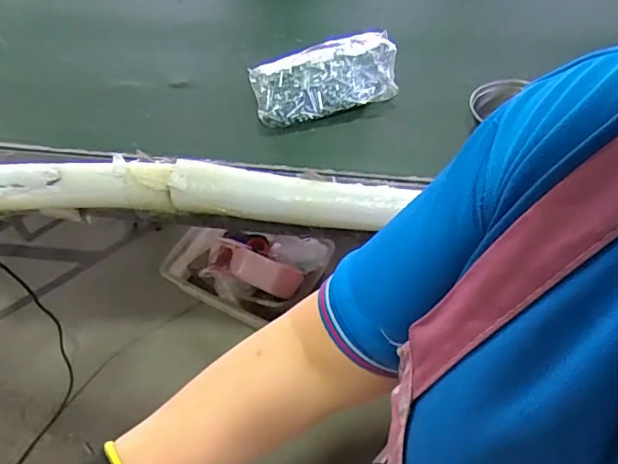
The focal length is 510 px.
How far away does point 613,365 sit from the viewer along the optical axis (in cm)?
18.3

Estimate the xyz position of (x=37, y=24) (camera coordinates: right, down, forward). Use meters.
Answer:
(-0.595, -0.454, 1.124)

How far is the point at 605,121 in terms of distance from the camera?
0.713ft

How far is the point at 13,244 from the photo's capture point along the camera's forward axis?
77.54 inches

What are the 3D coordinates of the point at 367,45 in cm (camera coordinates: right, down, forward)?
(11.0, -35.0, 96.4)

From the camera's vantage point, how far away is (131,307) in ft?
5.773

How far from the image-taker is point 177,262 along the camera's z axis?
6.026 feet

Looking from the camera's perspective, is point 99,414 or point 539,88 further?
point 99,414

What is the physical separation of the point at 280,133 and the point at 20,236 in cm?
147.9

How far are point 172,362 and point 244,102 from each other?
953 millimetres

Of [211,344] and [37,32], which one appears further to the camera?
[211,344]

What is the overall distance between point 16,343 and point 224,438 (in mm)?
1689

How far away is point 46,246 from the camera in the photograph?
201.7 cm

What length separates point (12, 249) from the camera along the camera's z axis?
198.9cm

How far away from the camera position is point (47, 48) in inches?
45.15

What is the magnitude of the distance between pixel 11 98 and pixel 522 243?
43.66 inches

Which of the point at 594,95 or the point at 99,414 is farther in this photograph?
the point at 99,414

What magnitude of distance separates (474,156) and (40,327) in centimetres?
186.6

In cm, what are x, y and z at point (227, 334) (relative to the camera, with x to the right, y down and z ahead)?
(-27.7, 34.8, 174.4)

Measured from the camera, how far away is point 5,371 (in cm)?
168.4

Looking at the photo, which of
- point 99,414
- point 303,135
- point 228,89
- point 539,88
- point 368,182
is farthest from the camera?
point 99,414

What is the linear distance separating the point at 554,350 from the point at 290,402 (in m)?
0.199

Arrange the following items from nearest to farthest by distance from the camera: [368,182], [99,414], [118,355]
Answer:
[368,182], [99,414], [118,355]
